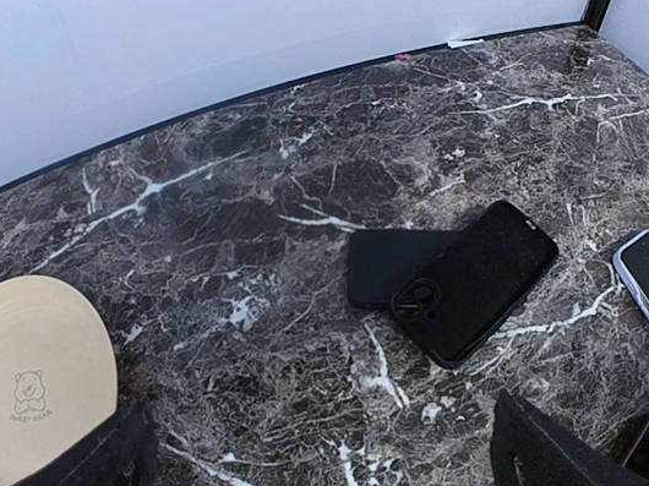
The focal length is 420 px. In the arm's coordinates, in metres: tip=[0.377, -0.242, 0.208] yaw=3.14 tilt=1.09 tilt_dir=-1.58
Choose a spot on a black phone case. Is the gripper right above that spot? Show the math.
Black phone case: at (386, 258)
Spot straight below the gripper: (322, 467)
Offset right in the image ≈ 0.055 m
Offset up in the image ≈ 0.159 m
Image right, in the arm's axes = (cos(yaw), sin(yaw)) = (cos(3.14), sin(3.14)) = (-1.000, 0.002)
Image up, in the arm's axes = (-sin(yaw), cos(yaw)) = (-0.002, -1.000)
Move = offset right * image right + offset up * image up = 0.055 * (-1.000, 0.002) + 0.159 * (-0.002, -1.000) = (-0.055, -0.159) m
Goal = tip + move = (0.377, -0.242) + (-0.055, -0.159) = (0.322, -0.401) m
Distance to move = sqrt((-0.055)^2 + (-0.159)^2) = 0.168 m
Lined up (within 0.02 m)? 0.168 >= 0.02, so no
